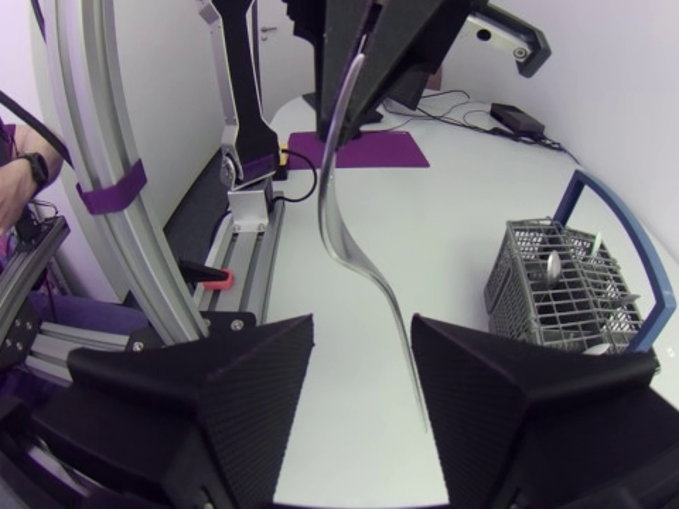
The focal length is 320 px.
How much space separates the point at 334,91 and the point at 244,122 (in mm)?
375

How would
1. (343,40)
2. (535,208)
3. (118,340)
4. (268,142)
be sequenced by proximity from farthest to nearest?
(535,208)
(268,142)
(118,340)
(343,40)

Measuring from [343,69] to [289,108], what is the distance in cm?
117.5

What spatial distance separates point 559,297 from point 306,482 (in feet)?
0.99

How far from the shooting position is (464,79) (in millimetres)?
1638

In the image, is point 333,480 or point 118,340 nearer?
point 333,480

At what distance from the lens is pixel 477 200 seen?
615mm

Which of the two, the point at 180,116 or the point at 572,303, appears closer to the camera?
the point at 572,303

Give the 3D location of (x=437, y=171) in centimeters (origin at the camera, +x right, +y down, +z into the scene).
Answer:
(22.8, -19.3, 70.9)

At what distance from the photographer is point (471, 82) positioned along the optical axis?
5.083ft

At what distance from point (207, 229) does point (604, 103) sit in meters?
1.97

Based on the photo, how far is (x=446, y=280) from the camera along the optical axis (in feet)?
1.47

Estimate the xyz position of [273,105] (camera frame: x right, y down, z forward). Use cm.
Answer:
(-61.0, -132.2, 261.9)

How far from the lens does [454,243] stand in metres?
0.51

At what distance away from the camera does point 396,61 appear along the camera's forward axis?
3.08 inches

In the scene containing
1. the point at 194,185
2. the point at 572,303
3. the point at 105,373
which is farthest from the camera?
the point at 194,185

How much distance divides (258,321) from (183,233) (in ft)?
5.41

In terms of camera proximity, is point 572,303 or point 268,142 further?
point 268,142

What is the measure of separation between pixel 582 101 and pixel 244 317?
1.11 metres

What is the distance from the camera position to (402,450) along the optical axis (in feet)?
0.89

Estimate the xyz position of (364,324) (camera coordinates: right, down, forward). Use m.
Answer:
(0.030, 0.087, 0.394)

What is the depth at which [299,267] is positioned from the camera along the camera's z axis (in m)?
0.47

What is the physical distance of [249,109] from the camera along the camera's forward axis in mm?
395
